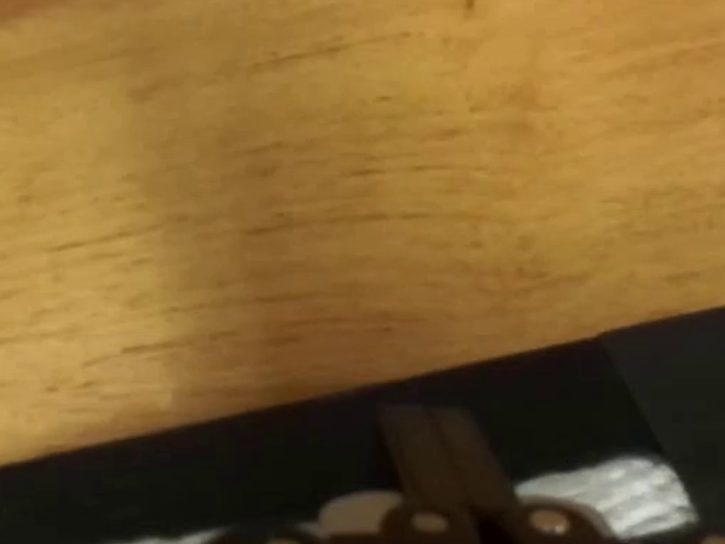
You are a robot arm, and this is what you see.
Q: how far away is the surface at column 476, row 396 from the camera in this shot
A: about 7.8 inches
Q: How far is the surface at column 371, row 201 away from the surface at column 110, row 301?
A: about 2.3 inches
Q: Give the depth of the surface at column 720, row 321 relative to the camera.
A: about 8.2 inches
